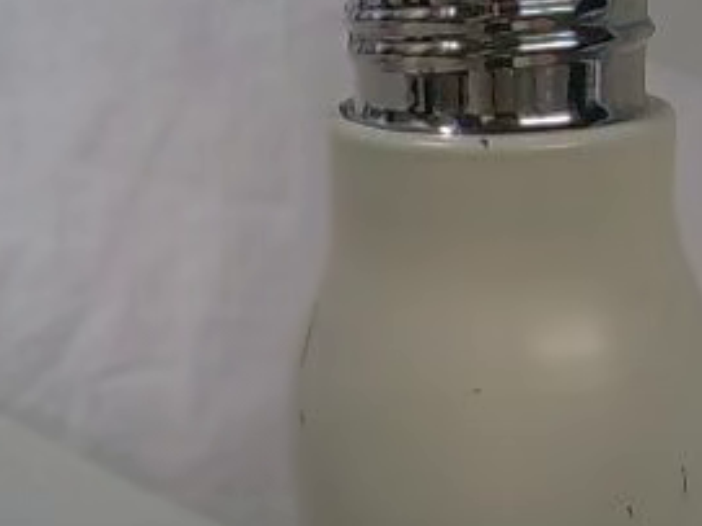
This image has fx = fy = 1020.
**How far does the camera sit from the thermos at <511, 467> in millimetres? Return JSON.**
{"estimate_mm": 123}

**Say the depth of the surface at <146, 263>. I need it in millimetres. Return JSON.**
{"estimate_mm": 628}

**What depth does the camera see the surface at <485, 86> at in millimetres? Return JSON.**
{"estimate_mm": 119}

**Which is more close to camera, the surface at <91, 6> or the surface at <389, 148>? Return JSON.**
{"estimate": "surface at <389, 148>"}

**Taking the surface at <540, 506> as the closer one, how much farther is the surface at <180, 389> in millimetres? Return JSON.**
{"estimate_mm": 499}

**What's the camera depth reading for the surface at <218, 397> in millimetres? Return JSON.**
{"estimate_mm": 614}

